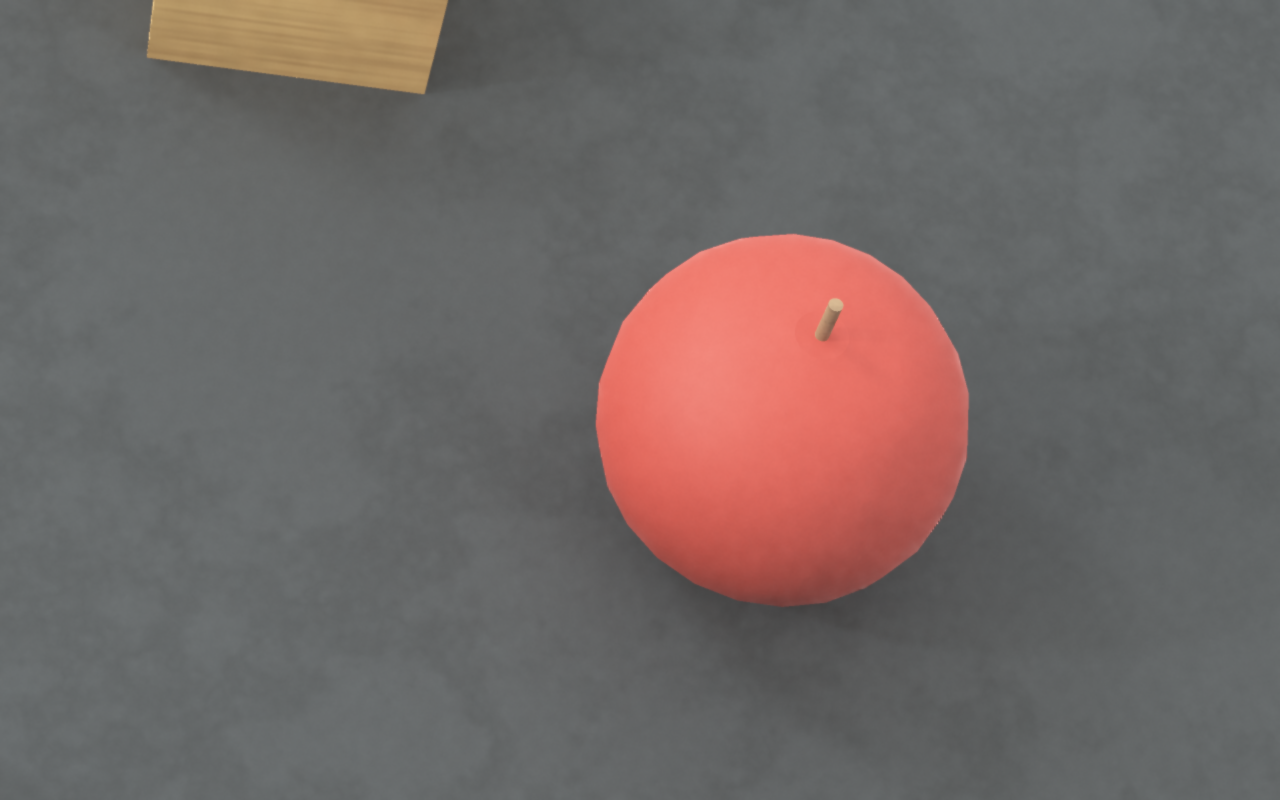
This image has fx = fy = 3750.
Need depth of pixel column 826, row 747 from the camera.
66.2 cm
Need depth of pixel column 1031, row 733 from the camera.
67.1 cm
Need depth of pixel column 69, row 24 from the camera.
70.6 cm
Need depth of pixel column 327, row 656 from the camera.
65.3 cm
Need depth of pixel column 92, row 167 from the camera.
69.2 cm
